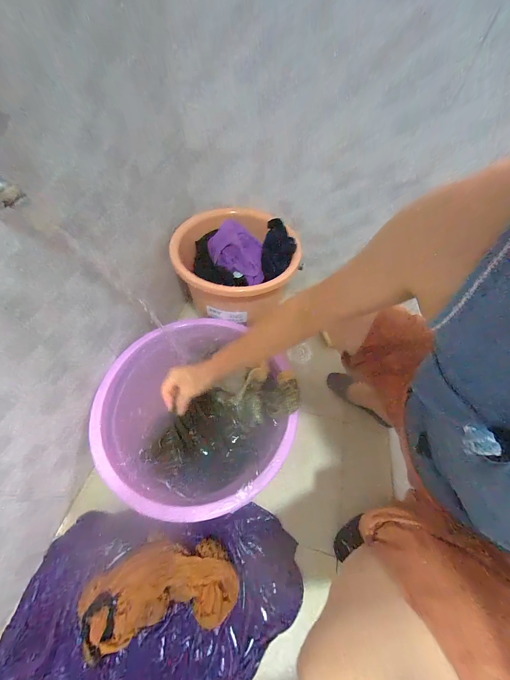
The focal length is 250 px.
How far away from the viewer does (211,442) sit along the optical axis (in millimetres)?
498

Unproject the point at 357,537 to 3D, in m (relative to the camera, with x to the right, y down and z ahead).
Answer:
(0.216, 0.415, 0.516)

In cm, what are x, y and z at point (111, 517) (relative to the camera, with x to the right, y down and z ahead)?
(-31.2, 38.5, 53.1)

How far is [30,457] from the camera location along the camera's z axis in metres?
0.415

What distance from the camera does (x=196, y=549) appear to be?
0.491 m

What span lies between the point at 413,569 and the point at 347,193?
0.715 meters

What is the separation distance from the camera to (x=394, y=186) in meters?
0.583

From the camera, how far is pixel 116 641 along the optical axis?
1.331ft

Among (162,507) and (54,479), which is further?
(54,479)

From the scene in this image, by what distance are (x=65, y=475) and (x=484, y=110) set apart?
1079 millimetres

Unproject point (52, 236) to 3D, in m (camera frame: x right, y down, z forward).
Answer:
(-0.307, -0.156, 0.371)

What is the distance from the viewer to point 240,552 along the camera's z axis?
50.3 centimetres

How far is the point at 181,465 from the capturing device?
47.2 cm

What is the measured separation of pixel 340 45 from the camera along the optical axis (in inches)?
15.28

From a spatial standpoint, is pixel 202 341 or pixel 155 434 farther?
pixel 202 341

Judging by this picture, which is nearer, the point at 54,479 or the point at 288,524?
the point at 54,479

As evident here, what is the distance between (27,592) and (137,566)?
214 millimetres

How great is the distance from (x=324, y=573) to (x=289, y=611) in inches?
3.58

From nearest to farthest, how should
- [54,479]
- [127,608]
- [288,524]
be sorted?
[127,608], [54,479], [288,524]

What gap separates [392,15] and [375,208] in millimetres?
311

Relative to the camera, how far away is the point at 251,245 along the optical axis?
0.643m

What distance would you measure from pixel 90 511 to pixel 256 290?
23.58 inches

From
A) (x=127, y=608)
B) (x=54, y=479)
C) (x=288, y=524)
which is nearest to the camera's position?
(x=127, y=608)
